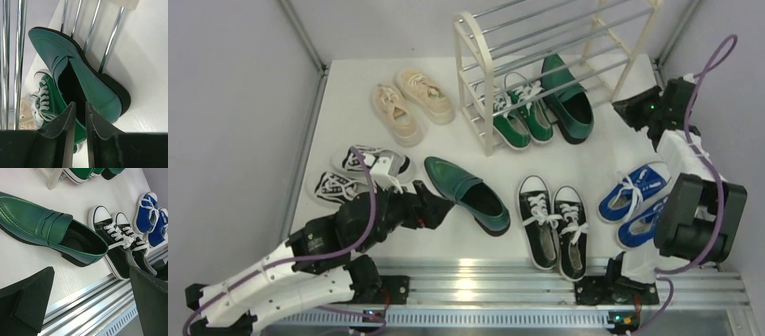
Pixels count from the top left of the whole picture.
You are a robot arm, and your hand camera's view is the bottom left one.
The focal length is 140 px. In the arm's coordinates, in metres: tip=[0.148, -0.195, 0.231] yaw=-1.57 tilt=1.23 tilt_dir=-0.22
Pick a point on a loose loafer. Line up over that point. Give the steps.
Loose loafer: at (43, 227)
Going straight down, the gripper lands at: (42, 282)
Gap right in the image: about -0.028 m
Gap up in the image: about 0.106 m
Image right, in the arm's axes = (cos(yaw), sin(yaw)) = (cos(-1.57), sin(-1.57)) = (0.001, -1.000)
Image up, in the arm's axes = (-sin(yaw), cos(yaw)) = (1.000, 0.001)
Move = gap right * image right + gap up * image up = -0.028 * (0.001, -1.000) + 0.106 * (1.000, 0.001) = (0.106, 0.028) m
Target = tip + move = (0.148, -0.195) + (0.106, 0.028) = (0.254, -0.167) m
Length of the move = sqrt(0.106^2 + 0.028^2) = 0.110 m
Already lined up (within 0.02 m)? 0.110 >= 0.02, so no
